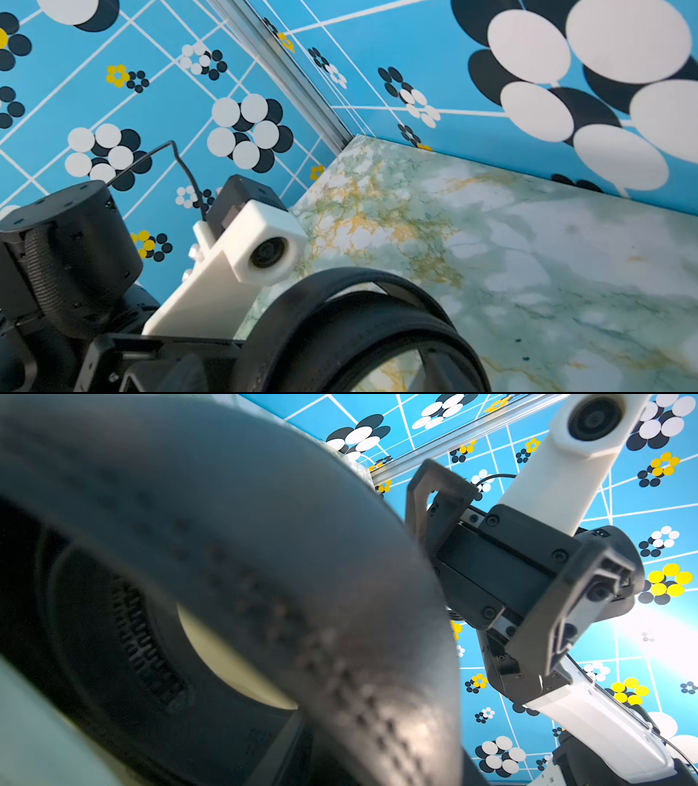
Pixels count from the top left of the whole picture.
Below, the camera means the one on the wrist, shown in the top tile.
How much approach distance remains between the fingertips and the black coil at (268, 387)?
The black coil at (268, 387) is 1.8 centimetres ahead.
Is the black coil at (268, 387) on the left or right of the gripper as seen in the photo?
Pretty sure it's left.
